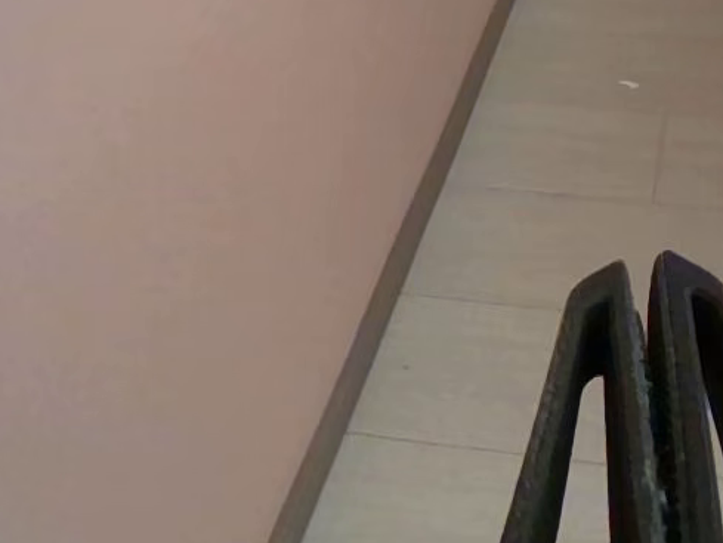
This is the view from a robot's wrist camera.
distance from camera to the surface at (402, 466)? Roughly 91.0 centimetres from the viewpoint.
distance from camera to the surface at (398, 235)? Roughly 107.2 centimetres from the viewpoint.
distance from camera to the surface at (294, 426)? Roughly 85.2 centimetres from the viewpoint.
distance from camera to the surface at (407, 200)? Roughly 109.8 centimetres from the viewpoint.
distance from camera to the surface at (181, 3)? Roughly 62.4 centimetres from the viewpoint.
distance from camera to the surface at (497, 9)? Roughly 143.3 centimetres from the viewpoint.
